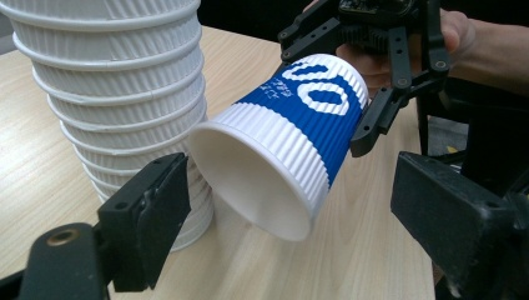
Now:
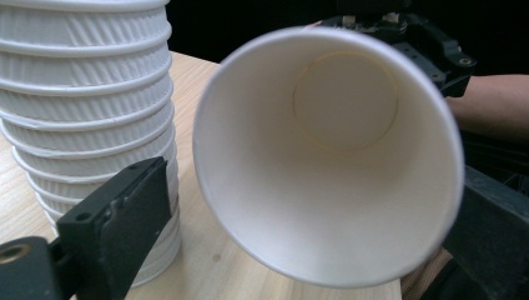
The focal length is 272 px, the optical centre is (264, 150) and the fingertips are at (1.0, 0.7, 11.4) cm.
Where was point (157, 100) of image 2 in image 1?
[190, 72]
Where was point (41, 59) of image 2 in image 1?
[82, 34]
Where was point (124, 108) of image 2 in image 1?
[160, 80]
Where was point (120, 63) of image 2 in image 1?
[154, 35]
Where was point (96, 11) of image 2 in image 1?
out of view
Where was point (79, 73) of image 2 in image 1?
[117, 47]
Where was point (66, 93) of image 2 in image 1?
[107, 67]
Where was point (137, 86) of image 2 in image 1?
[171, 59]
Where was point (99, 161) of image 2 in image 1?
[139, 134]
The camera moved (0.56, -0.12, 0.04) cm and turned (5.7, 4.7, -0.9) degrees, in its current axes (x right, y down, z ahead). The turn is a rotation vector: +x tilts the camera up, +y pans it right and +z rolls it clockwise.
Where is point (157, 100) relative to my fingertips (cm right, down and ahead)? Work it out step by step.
In image 1: (190, 72)
Lens distortion: small
Without the rotation = (190, 72) rotated by (-5.7, -4.7, 0.9) degrees = (169, 98)
Shift in x = 169 - 157 = 12 px
Pixels from centre = 169 - 264 = -95 px
Depth = (focal length · move right - pixels from centre · move ahead) / shift = (272 · 0.56 - (-95) · 0.04) / 12 = (152.32 - (-3.8)) / 12 = 156.12 / 12 = 13.0 cm
Right of the camera = (x - centre x) · depth / focal length = (157 - 264) · 13.0 / 272 = -5.1 cm
Down from the camera = (y - centre y) · depth / focal length = (100 - 150) · 13.0 / 272 = -2.4 cm
Offset = (right, down, depth) - fingertips = (-5.1, -2.4, 13.0) - (1.0, 0.7, 11.4) = (-6.1, -3.1, 1.6) cm
If I closed now, would that point be between the fingertips? no
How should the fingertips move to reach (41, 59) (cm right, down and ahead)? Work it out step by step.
In image 1: (82, 34)
Lens distortion: small
Without the rotation = (82, 34) rotated by (-5.7, -4.7, 0.9) degrees = (57, 56)
Shift in x = 57 - 41 = 16 px
Pixels from centre = 57 - 264 = -207 px
Depth = (focal length · move right - pixels from centre · move ahead) / shift = (272 · 0.56 - (-207) · 0.04) / 16 = (152.32 - (-8.28)) / 16 = 160.6 / 16 = 10.0 cm
Right of the camera = (x - centre x) · depth / focal length = (41 - 264) · 10.0 / 272 = -8.2 cm
Down from the camera = (y - centre y) · depth / focal length = (59 - 150) · 10.0 / 272 = -3.3 cm
Offset = (right, down, depth) - fingertips = (-8.2, -3.3, 10.0) - (1.0, 0.7, 11.4) = (-9.2, -4.0, -1.4) cm
If I closed now, would that point be between the fingertips? no
